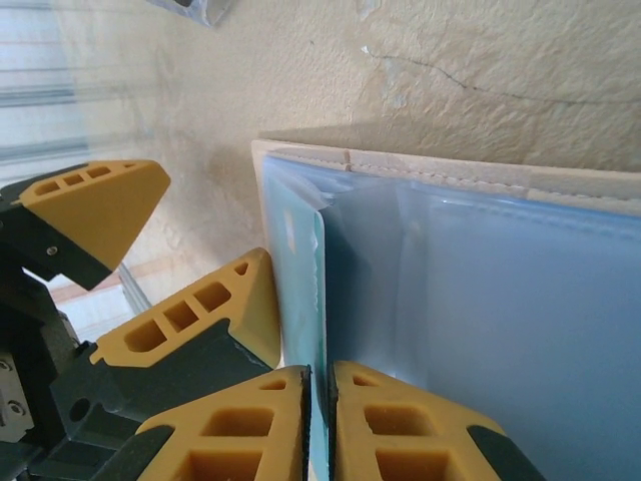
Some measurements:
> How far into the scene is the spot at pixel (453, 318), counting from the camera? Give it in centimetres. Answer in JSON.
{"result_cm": 8.9}
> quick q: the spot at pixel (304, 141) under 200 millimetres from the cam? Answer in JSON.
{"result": true}
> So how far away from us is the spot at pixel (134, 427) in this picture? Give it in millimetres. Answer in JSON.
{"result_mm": 111}
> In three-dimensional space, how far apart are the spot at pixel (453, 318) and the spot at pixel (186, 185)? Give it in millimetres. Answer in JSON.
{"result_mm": 182}
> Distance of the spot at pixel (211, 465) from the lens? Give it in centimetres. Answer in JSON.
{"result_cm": 6.0}
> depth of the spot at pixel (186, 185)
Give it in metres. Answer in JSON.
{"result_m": 0.228}
